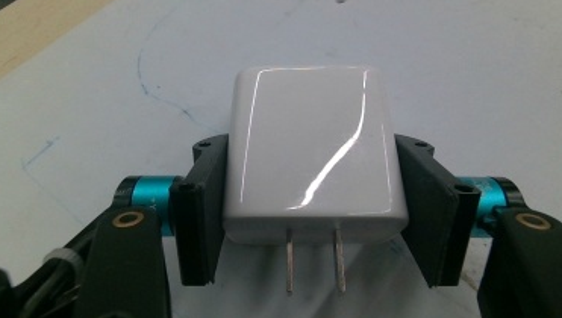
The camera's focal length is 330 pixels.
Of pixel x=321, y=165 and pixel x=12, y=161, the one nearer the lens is pixel x=321, y=165.
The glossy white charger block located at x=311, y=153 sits 0.081m from the camera.
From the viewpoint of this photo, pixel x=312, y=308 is 0.094m away.
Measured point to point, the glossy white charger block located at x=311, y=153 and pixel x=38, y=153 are 0.107m apart.
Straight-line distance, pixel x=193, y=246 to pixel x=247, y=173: 0.021m.
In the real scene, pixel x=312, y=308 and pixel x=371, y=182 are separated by 0.043m, point to point.
